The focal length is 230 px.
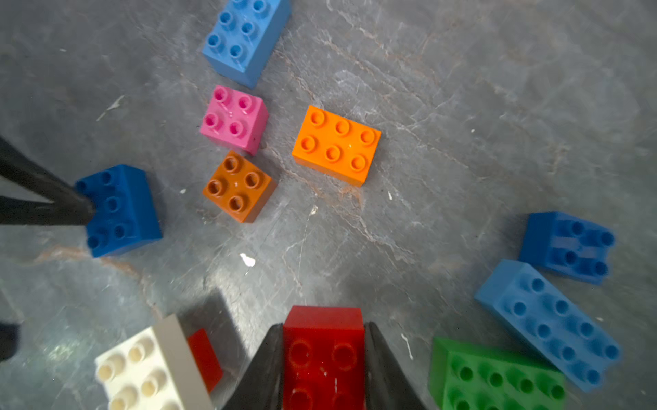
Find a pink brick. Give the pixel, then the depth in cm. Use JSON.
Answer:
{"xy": [232, 119], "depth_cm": 14.5}

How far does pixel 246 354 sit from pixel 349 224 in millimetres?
104

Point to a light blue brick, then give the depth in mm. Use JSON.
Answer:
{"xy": [245, 35], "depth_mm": 146}

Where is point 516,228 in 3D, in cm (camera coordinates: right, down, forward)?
(13.0, 1.5, 15.3)

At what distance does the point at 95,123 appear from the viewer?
0.167m

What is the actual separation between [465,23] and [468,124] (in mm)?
71

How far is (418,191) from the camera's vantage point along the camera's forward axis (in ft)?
0.515

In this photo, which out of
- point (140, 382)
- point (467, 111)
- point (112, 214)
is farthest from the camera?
point (467, 111)

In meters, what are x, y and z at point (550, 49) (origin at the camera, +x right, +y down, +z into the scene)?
(0.163, -0.103, 0.163)

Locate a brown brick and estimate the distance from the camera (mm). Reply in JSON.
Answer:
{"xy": [238, 186], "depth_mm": 141}

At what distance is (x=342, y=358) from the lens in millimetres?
86

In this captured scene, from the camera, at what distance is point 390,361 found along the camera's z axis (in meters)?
0.072

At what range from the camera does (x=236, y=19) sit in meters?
0.151

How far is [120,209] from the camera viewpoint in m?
0.140

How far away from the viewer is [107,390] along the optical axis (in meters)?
0.114

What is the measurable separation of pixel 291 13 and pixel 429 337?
233 mm

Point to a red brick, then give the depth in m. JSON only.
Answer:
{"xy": [322, 358], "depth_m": 0.086}

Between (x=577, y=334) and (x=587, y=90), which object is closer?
(x=577, y=334)

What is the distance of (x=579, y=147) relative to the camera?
0.514ft

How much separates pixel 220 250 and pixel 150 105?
0.367 ft

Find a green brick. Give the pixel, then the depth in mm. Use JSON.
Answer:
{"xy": [493, 376], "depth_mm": 127}

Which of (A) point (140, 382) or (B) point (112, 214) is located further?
(B) point (112, 214)

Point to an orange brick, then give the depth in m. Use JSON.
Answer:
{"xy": [336, 144], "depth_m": 0.142}
